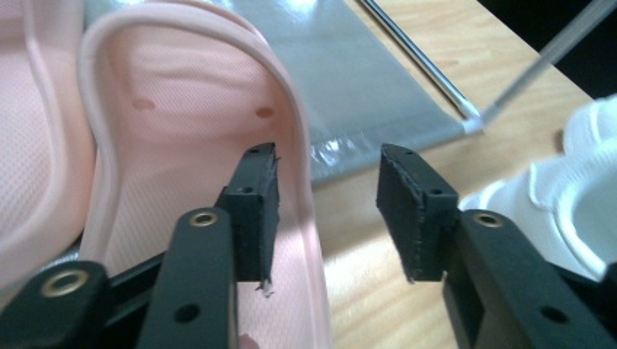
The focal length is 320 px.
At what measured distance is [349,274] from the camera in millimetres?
169

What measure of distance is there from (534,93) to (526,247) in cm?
35.0

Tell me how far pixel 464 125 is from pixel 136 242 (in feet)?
0.792

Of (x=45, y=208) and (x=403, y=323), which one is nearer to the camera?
(x=45, y=208)

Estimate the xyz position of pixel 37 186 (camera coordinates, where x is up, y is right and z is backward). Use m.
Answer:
(-0.005, -0.103, -0.119)

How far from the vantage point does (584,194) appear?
0.129 meters

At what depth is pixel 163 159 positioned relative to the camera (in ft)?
0.514

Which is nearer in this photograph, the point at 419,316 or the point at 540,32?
the point at 419,316

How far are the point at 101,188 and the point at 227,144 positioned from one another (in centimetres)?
6.2

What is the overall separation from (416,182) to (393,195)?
0.015 m

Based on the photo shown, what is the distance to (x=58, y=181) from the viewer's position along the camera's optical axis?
12.3cm

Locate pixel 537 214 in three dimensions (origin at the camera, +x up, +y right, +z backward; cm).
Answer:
(-1.7, 9.7, -13.2)

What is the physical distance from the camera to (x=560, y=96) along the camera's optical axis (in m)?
0.349

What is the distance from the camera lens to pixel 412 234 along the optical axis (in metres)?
0.084

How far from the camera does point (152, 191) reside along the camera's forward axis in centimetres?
14.2

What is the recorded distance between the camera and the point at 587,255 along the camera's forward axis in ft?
0.368

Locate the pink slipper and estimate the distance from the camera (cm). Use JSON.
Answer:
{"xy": [182, 146], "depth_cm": 16.4}

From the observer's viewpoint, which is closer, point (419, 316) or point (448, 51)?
point (419, 316)
